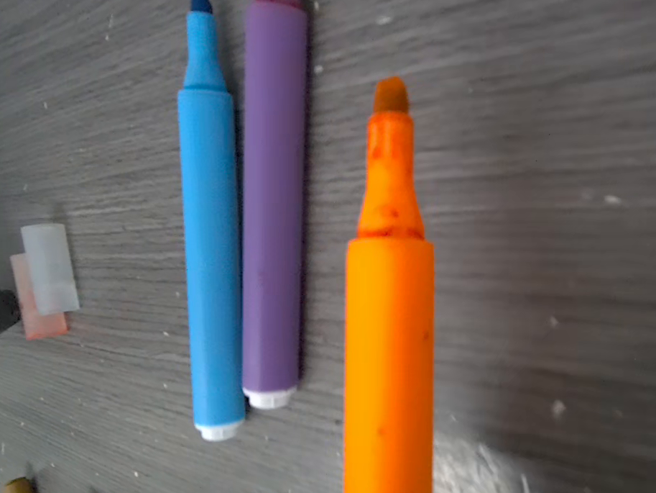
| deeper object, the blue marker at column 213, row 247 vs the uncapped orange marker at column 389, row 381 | blue marker |
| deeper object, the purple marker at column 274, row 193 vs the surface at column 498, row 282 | purple marker at column 274, row 193 |
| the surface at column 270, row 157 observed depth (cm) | 12.4 |
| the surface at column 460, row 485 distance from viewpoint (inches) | 4.3 |
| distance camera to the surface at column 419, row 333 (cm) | 7.5 |
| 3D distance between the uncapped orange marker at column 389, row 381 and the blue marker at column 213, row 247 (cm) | 8.4 |
